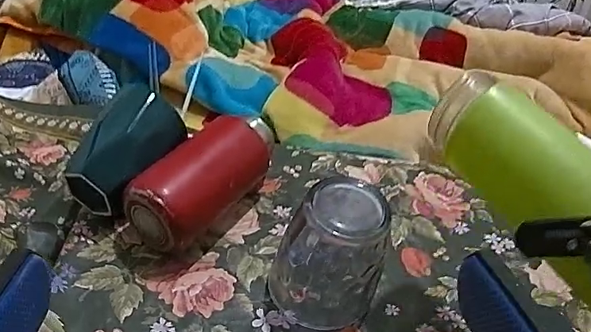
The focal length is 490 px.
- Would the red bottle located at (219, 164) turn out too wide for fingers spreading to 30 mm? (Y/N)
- Y
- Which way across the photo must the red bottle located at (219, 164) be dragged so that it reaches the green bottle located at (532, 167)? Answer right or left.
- Right
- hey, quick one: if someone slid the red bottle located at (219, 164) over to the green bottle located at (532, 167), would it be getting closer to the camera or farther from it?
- Closer
